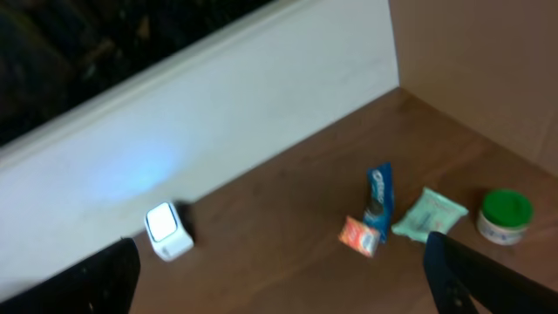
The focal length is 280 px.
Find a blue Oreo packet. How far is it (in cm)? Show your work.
Position in the image: (378, 213)
Edge pixels: (368, 201), (393, 203)
Span in the image = √((393 - 368)² + (203 - 201)²) = 25 px
Actual span ≈ 5.7 cm
Distance from the camera = focal length × actual span / span in the image = 280 × 5.7 / 25 = 63.8 cm
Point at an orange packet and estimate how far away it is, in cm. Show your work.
Position in the image: (359, 235)
Edge pixels: (344, 229), (376, 245)
Span in the image = √((376 - 344)² + (245 - 229)²) = 36 px
Actual span ≈ 7.0 cm
Distance from the camera = focal length × actual span / span in the image = 280 × 7.0 / 36 = 54.4 cm
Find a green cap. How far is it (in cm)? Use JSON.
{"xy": [506, 206], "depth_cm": 48.4}
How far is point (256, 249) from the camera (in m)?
0.677
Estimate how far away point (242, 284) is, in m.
0.633
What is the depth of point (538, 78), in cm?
47.9
